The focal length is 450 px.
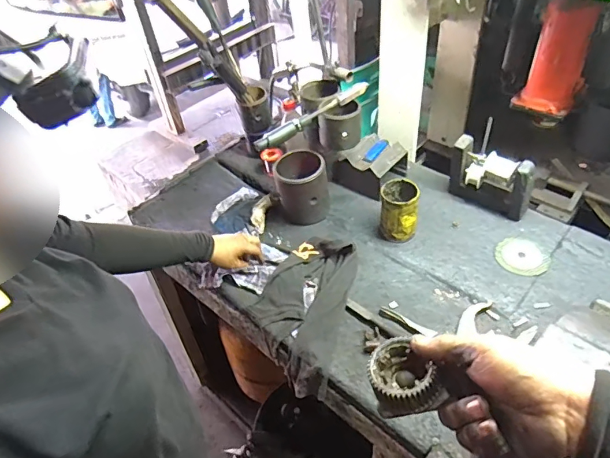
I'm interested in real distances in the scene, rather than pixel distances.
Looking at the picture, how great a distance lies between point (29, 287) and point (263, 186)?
29.49 inches

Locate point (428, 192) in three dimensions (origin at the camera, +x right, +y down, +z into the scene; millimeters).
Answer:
(287, -85, 1039)

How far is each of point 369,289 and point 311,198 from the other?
232mm

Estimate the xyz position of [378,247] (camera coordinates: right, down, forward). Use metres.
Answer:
(0.154, 0.038, 0.944)

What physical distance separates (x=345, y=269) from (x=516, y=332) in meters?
0.33

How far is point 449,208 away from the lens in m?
1.00

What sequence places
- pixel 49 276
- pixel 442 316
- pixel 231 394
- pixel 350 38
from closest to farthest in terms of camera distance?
pixel 49 276
pixel 442 316
pixel 231 394
pixel 350 38

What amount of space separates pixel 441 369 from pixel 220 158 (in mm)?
953

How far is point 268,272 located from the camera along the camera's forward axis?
0.91 m

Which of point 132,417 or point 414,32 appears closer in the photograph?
point 132,417

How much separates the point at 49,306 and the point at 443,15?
1281 millimetres

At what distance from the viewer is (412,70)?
113.8 centimetres

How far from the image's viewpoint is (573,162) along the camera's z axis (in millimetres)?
2397

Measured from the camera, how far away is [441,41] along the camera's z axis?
136.4 centimetres

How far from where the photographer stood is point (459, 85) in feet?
4.60

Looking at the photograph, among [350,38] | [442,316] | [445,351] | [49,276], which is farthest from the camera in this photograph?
[350,38]

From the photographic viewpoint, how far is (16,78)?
309mm

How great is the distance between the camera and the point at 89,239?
0.69m

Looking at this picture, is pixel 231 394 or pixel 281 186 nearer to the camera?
pixel 281 186

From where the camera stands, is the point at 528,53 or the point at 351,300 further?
the point at 528,53

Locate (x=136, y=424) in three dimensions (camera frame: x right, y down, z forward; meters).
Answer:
(-0.164, 0.190, 0.434)

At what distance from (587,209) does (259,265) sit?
37.54 inches

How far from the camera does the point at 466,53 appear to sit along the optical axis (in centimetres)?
132.7
